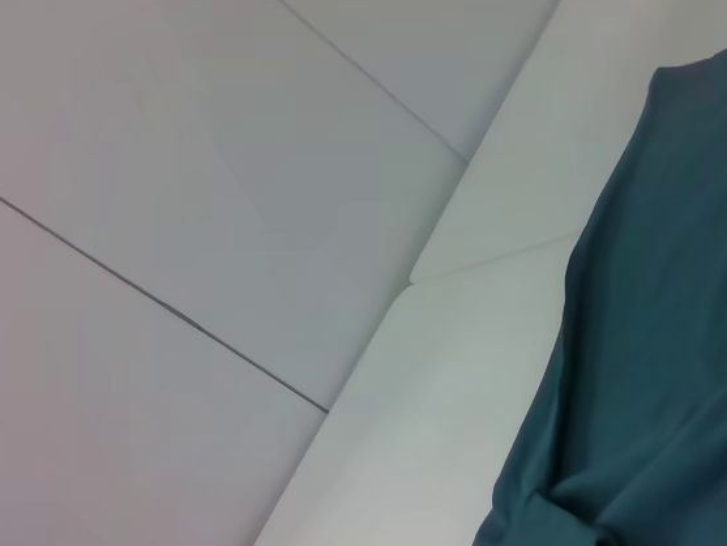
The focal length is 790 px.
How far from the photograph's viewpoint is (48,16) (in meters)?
0.84

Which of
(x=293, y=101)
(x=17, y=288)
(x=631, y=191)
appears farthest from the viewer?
(x=293, y=101)

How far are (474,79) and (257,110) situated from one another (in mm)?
310

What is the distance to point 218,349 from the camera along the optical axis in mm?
886

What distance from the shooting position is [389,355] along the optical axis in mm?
869

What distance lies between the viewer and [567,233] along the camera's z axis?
68.8cm

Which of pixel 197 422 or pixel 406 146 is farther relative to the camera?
pixel 406 146

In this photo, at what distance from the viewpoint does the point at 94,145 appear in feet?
2.80

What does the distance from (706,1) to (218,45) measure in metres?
0.52

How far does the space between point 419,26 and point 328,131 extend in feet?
0.65

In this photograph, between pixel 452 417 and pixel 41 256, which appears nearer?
pixel 452 417

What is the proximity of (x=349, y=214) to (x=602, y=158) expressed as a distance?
344 millimetres

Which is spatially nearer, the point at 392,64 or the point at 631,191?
the point at 631,191

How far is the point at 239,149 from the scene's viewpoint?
3.011ft

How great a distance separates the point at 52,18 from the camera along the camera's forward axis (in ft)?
2.77

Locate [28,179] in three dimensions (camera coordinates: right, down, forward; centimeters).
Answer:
(-33.9, -9.4, 82.2)

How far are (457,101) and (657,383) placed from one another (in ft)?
2.16

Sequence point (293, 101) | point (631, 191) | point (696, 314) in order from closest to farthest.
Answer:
point (696, 314) < point (631, 191) < point (293, 101)

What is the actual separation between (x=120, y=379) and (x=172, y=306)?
94 mm

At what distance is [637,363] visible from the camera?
0.49 m

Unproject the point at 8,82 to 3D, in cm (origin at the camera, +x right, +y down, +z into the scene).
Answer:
(-35.8, -19.2, 82.4)

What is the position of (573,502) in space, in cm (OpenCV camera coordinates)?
(12.1, 13.2, 45.1)

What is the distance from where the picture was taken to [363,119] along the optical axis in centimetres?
98.9
